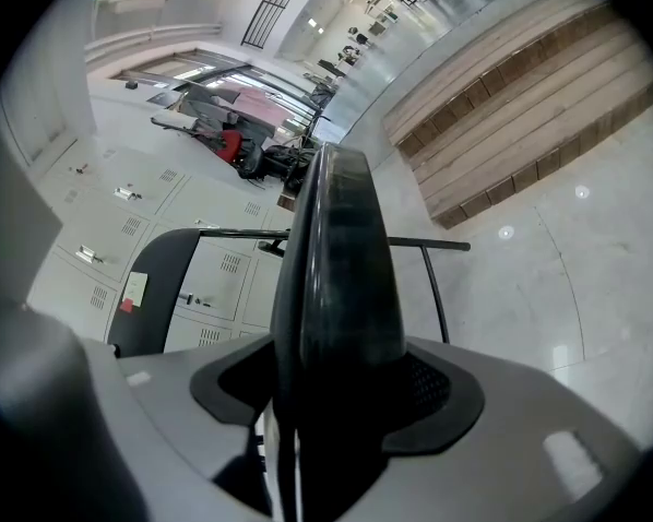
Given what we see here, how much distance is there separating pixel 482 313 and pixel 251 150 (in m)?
1.530

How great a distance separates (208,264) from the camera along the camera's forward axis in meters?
0.550

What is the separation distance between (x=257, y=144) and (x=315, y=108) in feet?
11.508

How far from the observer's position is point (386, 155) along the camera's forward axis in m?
0.872

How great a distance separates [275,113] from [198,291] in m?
1.767

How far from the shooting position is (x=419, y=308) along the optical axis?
0.496 metres

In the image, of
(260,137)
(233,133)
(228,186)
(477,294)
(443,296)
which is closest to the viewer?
(477,294)

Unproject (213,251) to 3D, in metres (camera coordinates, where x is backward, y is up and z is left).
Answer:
(-0.575, 0.033, 0.442)

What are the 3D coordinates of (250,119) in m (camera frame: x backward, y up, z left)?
(-1.063, 1.195, 0.667)

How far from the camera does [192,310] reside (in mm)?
472

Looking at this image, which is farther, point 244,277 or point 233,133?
point 233,133

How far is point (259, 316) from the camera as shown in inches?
23.27

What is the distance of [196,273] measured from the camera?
1.693ft

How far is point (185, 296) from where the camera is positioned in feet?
1.549

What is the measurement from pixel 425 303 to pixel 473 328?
174 millimetres

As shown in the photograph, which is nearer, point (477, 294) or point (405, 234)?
point (477, 294)

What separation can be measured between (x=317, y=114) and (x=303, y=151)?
3151mm

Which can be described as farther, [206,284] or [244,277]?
[244,277]

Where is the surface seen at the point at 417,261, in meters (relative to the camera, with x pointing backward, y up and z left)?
(-0.560, -0.004, -0.339)

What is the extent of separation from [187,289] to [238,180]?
3.193ft

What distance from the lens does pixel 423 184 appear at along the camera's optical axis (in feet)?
1.629

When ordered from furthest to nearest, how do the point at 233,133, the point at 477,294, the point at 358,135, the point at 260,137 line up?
1. the point at 260,137
2. the point at 233,133
3. the point at 358,135
4. the point at 477,294

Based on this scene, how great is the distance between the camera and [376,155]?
2.905 feet
